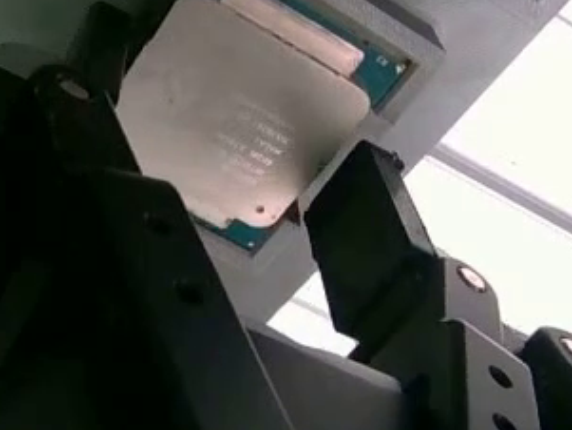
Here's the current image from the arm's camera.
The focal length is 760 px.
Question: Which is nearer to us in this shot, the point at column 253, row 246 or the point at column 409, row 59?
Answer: the point at column 409, row 59

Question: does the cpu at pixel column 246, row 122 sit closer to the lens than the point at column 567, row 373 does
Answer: no

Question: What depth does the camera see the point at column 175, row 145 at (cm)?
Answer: around 14.8 centimeters

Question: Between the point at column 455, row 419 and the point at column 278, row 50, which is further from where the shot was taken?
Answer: the point at column 278, row 50

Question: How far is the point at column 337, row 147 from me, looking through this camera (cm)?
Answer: around 15.0 centimeters

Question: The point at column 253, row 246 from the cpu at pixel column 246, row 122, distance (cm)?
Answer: around 3.3 centimeters

